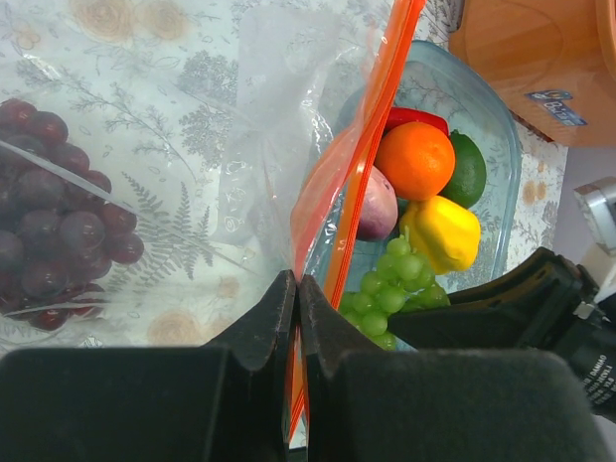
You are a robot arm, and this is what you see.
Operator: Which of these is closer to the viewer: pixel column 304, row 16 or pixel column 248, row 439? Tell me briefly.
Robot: Pixel column 248, row 439, it seems.
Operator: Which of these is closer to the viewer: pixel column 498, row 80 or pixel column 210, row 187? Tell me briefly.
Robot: Pixel column 210, row 187, it seems.
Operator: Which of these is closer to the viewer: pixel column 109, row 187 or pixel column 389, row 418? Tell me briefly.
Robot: Pixel column 389, row 418, it seems.
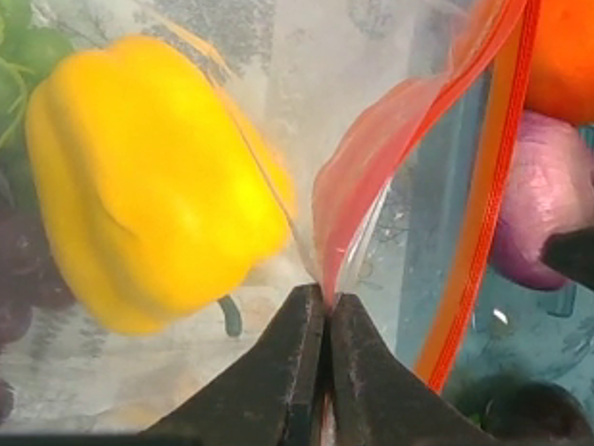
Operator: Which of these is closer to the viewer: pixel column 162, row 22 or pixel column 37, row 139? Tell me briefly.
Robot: Pixel column 37, row 139, it seems.
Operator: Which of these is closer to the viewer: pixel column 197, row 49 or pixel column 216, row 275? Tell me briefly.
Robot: Pixel column 216, row 275, it seems.
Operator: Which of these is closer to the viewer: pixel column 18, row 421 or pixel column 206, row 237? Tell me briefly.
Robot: Pixel column 206, row 237, it seems.
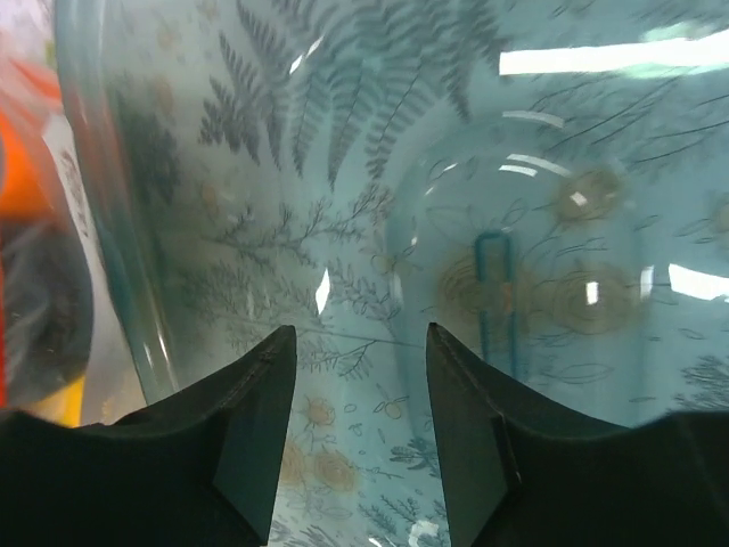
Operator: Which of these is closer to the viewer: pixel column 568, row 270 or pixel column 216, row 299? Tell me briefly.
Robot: Pixel column 568, row 270, it seems.
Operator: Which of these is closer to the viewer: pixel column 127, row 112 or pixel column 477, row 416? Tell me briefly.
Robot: Pixel column 477, row 416, it seems.
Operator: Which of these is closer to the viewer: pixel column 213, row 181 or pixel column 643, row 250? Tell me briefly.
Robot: Pixel column 643, row 250, it seems.
